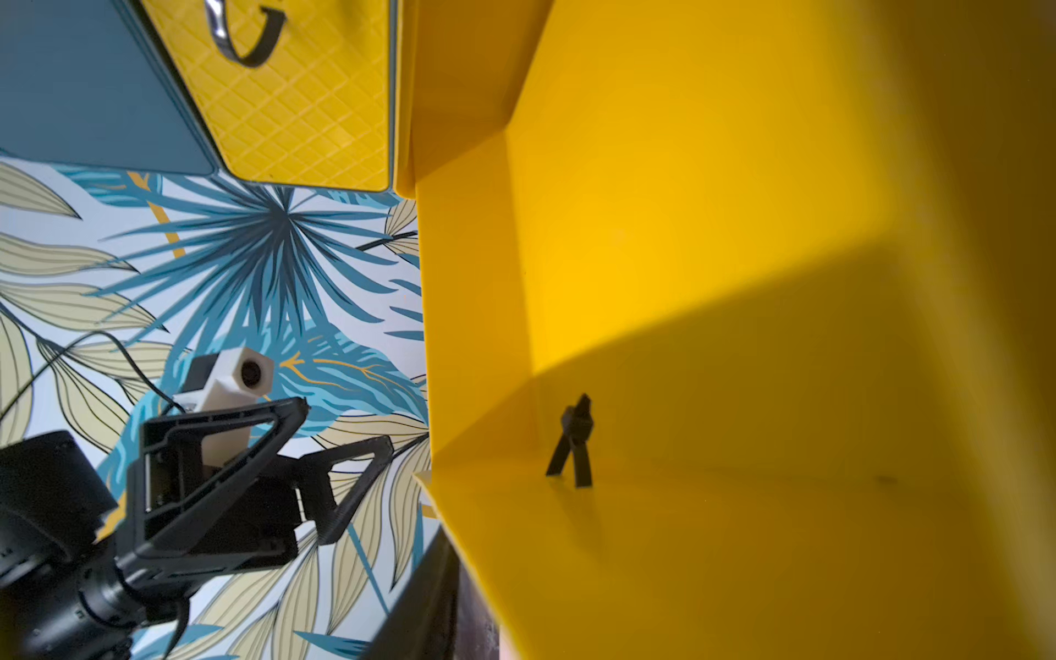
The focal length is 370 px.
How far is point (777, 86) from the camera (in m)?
0.07
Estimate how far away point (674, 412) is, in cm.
10.6
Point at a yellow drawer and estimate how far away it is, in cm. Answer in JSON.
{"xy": [298, 115], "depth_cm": 14.9}
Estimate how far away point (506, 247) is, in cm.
20.5
